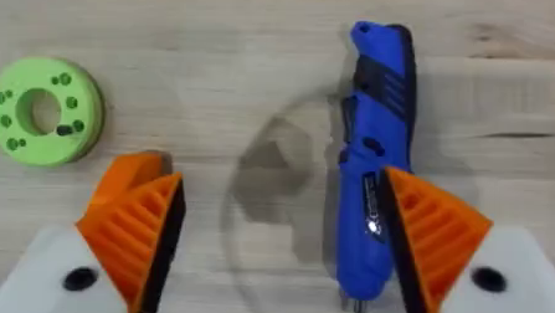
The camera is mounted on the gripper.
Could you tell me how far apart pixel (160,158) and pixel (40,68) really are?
0.118 meters

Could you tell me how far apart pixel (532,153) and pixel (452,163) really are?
0.061 meters

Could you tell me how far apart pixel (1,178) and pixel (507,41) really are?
0.431 meters

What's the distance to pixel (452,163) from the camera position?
0.364 meters

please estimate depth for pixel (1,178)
0.387 meters

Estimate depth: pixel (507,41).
0.357 meters

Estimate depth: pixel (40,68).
0.360 meters

